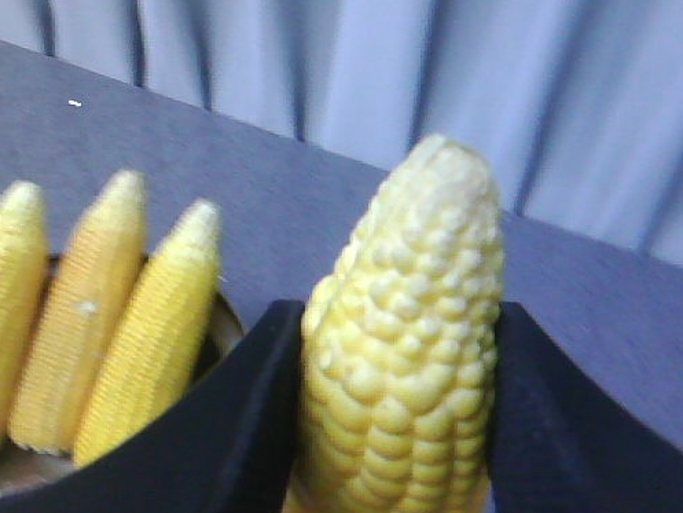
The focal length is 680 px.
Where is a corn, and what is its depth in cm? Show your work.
Location: (101, 264)
Opposite edges: (29, 448), (136, 172)
Size in pixels = sqrt((136 - 29)^2 + (448 - 172)^2) = 296 px
Real size: about 17.6 cm
Distance = focal length * real size / size in pixels = 680 * 17.6 / 296 = 40.4 cm
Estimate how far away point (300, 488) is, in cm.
10.8
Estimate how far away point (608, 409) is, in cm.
8.3
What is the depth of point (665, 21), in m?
0.520
